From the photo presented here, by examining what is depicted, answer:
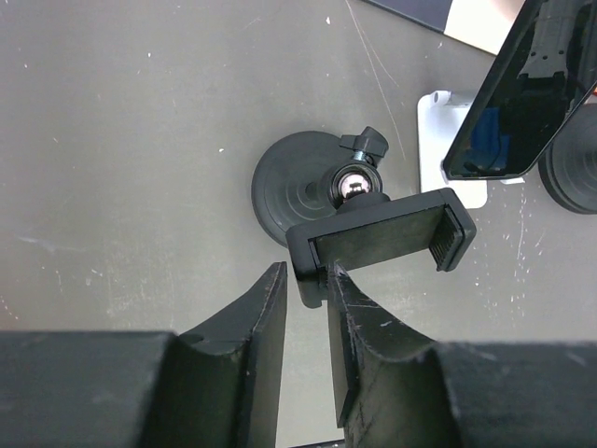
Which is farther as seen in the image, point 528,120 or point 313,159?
point 313,159

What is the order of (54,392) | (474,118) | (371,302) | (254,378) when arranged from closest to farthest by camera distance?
1. (54,392)
2. (254,378)
3. (371,302)
4. (474,118)

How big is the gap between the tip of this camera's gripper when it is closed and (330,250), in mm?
13

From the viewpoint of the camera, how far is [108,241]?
324mm

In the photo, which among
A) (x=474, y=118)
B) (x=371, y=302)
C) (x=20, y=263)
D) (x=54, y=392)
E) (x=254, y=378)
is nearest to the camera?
(x=54, y=392)

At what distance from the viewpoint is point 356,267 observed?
0.536 ft

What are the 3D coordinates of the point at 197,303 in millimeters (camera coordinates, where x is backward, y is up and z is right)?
(-333, -72, -97)

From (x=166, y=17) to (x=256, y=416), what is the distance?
0.362 metres

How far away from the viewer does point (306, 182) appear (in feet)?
1.071

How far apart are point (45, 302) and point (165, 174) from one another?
15.5 cm

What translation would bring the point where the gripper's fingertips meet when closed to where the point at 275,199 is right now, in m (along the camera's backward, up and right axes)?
(-0.177, 0.042, -0.026)

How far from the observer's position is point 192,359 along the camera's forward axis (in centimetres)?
4.2

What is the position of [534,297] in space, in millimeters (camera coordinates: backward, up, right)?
(-369, -74, 237)

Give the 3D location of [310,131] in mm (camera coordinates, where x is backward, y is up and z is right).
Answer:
(-335, 86, 6)

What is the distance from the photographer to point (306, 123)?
34.3 cm

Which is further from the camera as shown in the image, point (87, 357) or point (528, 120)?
point (528, 120)

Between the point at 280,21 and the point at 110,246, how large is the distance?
0.851 feet

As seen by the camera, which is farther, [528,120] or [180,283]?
[180,283]

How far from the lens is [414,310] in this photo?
0.355m

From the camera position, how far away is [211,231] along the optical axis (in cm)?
33.4

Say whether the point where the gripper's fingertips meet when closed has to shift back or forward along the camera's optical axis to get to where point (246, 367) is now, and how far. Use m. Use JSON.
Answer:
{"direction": "back", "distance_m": 0.088}

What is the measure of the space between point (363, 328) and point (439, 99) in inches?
12.04

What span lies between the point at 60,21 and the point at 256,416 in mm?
388

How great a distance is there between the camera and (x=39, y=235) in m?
0.318

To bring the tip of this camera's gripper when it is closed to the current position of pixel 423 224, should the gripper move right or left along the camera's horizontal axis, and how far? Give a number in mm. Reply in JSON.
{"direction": "right", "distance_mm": 49}

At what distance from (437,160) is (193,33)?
25.6 cm

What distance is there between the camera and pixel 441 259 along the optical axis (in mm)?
156
